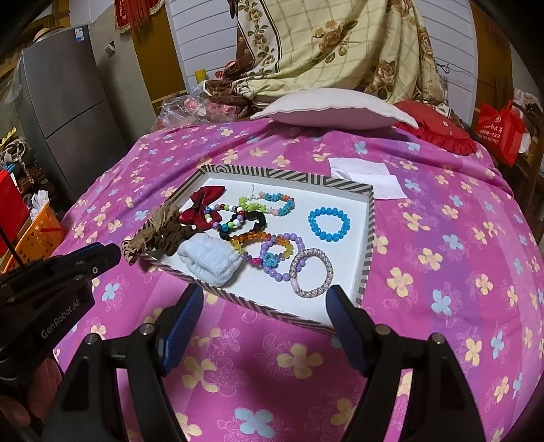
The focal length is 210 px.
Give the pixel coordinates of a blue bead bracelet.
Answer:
(329, 224)

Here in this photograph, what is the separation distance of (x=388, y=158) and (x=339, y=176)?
18.1 cm

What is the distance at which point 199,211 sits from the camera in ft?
1.100

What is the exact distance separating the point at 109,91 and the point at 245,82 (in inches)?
52.43

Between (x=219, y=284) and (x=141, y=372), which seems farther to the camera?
(x=219, y=284)

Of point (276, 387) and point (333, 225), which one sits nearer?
point (276, 387)

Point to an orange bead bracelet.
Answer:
(255, 238)

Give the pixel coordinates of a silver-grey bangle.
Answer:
(311, 274)

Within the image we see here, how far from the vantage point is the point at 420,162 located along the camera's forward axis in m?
0.377

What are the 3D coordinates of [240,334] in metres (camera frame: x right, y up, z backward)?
(-0.025, -0.112, -0.209)

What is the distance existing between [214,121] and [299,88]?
39.1cm

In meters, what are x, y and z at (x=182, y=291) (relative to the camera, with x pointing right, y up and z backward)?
(-0.107, -0.078, -0.257)

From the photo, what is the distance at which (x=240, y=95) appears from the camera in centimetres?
76.5

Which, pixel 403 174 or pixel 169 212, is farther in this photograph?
pixel 403 174

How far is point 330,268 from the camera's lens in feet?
0.784

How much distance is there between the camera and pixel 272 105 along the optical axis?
1.511ft

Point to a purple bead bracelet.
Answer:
(282, 260)

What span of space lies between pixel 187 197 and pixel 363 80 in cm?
88.3

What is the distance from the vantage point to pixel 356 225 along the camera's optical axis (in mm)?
283

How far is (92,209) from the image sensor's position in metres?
0.469

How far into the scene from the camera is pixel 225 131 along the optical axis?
0.613m
